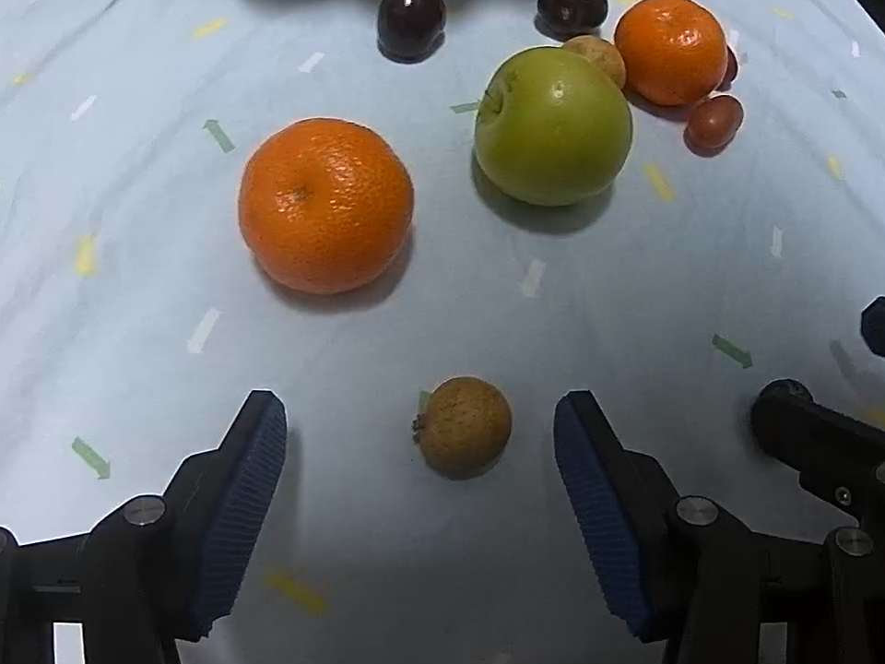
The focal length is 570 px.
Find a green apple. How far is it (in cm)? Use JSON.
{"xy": [551, 139], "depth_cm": 15.0}
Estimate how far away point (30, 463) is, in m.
0.13
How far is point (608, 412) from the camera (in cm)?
14.5
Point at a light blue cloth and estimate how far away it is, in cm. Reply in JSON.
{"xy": [54, 281], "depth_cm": 15.6}
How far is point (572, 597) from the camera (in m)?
0.12
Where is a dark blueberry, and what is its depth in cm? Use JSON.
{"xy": [413, 11], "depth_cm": 20.0}
